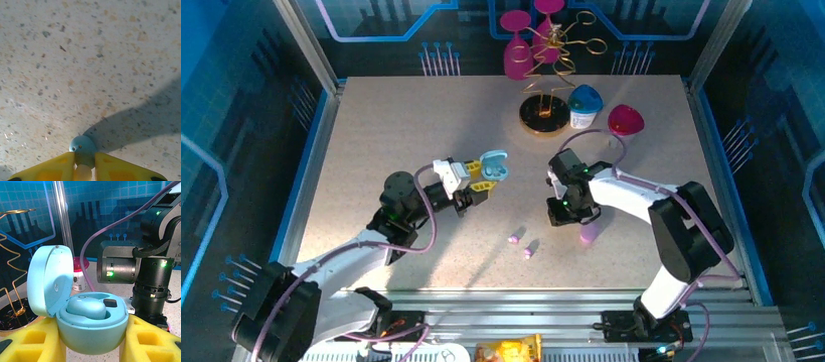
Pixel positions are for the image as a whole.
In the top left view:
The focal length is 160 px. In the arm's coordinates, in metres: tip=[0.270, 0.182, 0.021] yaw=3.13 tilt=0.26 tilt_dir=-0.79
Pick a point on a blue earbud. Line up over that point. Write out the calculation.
Blue earbud: at (82, 146)
Where the gripper would land: (85, 159)
Gap right in the picture: about -0.002 m
Gap up in the picture: about 0.006 m
Picture right, in the arm's axes = (cos(yaw), sin(yaw)) = (cos(3.13), sin(3.13)) = (-1.000, 0.012)
Picture up, in the arm's axes = (-sin(yaw), cos(yaw)) = (-0.012, -1.000)
Move = gap right * picture right + gap up * picture up = -0.002 * (-1.000, 0.012) + 0.006 * (-0.012, -1.000) = (0.002, -0.006) m
New position = tip + move = (0.270, 0.182) + (0.002, -0.006) = (0.272, 0.176) m
Length of the move = sqrt(0.002^2 + (-0.006)^2) = 0.006 m
Lined up already (within 0.02 m)? 0.006 < 0.02, so yes
